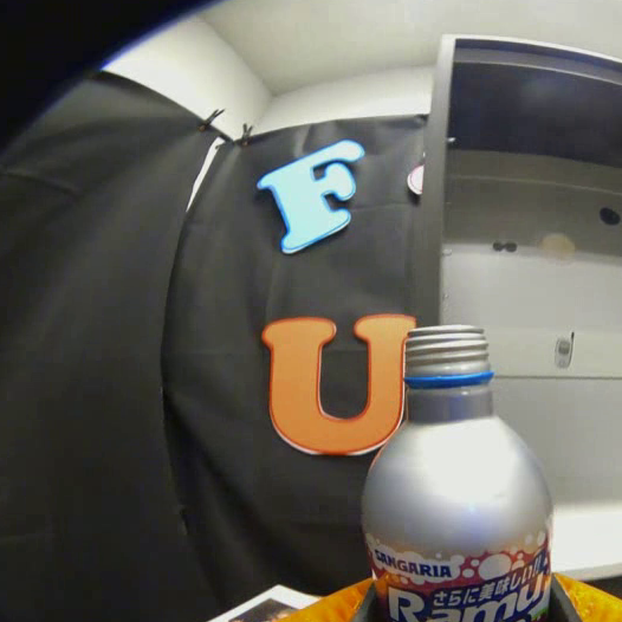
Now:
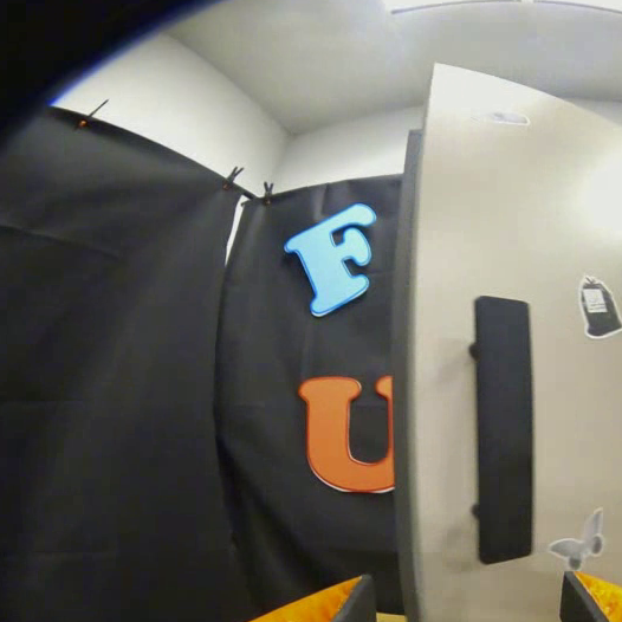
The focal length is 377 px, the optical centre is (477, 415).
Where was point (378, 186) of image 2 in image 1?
[368, 126]
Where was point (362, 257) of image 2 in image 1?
[345, 191]
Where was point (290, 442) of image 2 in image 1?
[249, 396]
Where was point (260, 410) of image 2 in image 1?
[216, 360]
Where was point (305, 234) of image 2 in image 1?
[282, 170]
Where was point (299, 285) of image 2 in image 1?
[270, 221]
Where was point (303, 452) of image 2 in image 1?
[265, 407]
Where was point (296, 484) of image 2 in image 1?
[255, 445]
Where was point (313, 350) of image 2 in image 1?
[281, 290]
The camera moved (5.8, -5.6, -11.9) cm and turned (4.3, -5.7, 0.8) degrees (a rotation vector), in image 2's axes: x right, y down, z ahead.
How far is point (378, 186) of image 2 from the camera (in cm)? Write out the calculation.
Match in image 1: (368, 126)
Lens distortion: too large to triangulate
Depth by eye ≈ 88.5 cm
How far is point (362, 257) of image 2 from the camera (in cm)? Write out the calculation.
Match in image 1: (345, 191)
Lens distortion: too large to triangulate
Depth by eye ≈ 85.8 cm
